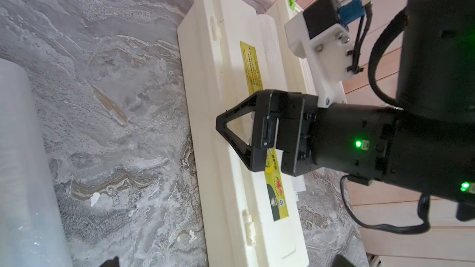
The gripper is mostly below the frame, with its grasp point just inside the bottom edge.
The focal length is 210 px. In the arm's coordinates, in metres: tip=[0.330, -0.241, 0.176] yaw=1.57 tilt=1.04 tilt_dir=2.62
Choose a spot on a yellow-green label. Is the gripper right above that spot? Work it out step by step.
Yellow-green label: at (249, 55)
Going straight down, the gripper lands at: (119, 250)
Offset right in the picture ~ 0.101 m
Offset up in the picture ~ 0.217 m
Picture right, in the arm's axes = (cos(yaw), sin(yaw)) = (cos(1.57), sin(1.57)) = (0.001, 1.000)
Picture up, in the arm's axes = (-sin(yaw), cos(yaw)) = (-1.000, 0.001)
Move = offset right * picture right + offset up * picture up = 0.101 * (0.001, 1.000) + 0.217 * (-1.000, 0.001) = (-0.217, 0.101) m
Target = tip + move = (0.330, -0.241) + (-0.217, 0.101) = (0.113, -0.140) m
Length of the move = sqrt((-0.217)**2 + 0.101**2) = 0.239 m
Lined up (within 0.02 m)? 0.239 >= 0.02, so no
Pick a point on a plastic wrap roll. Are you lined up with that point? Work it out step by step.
Plastic wrap roll: at (16, 239)
Going straight down, the gripper lands at: (119, 250)
Offset right in the picture ~ -0.076 m
Offset up in the picture ~ 0.011 m
Picture right, in the arm's axes = (cos(yaw), sin(yaw)) = (cos(1.57), sin(1.57)) = (0.001, 1.000)
Picture up, in the arm's axes = (-sin(yaw), cos(yaw)) = (-1.000, 0.001)
Move = offset right * picture right + offset up * picture up = -0.076 * (0.001, 1.000) + 0.011 * (-1.000, 0.001) = (-0.011, -0.076) m
Target = tip + move = (0.330, -0.241) + (-0.011, -0.076) = (0.319, -0.317) m
Length of the move = sqrt((-0.011)**2 + (-0.076)**2) = 0.077 m
Lined up (within 0.02 m)? 0.077 >= 0.02, so no
